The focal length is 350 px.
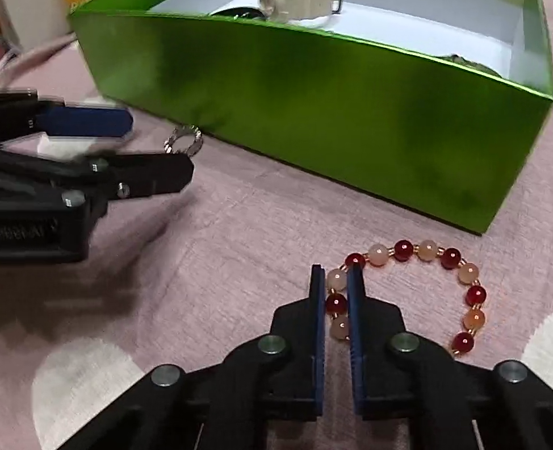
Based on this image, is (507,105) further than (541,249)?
No

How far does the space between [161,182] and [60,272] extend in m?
0.077

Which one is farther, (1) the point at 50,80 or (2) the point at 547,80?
(1) the point at 50,80

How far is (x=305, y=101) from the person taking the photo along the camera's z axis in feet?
0.414

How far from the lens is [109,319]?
13.6 centimetres

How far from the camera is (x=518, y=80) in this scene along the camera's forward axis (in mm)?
134

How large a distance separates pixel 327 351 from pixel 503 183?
0.282 ft

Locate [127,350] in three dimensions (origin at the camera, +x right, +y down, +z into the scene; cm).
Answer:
(-6.2, 5.1, 12.8)

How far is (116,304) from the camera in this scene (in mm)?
140

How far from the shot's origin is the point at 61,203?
0.085 meters

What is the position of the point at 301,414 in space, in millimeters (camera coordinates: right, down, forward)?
(4, 43, 70)

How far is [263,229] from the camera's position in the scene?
0.151m

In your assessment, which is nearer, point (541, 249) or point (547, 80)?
point (547, 80)

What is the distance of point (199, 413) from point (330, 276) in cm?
7.6

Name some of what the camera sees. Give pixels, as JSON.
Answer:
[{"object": "beaded bracelet", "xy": [464, 272]}]

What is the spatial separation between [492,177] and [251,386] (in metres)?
0.100

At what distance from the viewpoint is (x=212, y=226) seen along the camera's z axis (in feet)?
0.509

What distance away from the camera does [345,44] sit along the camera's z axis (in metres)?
0.096
